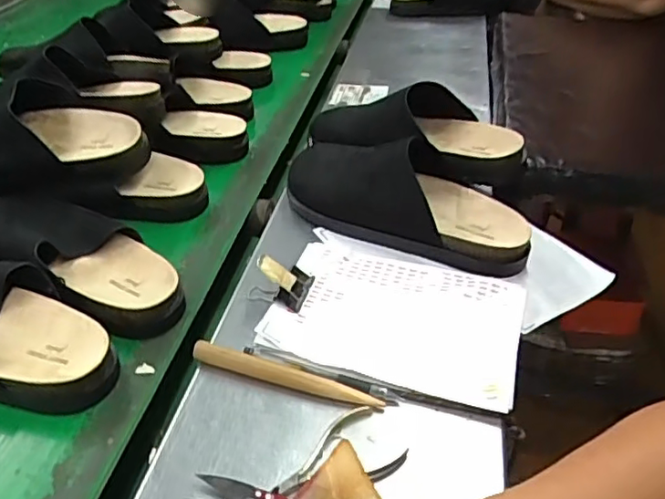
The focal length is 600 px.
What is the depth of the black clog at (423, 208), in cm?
62.6
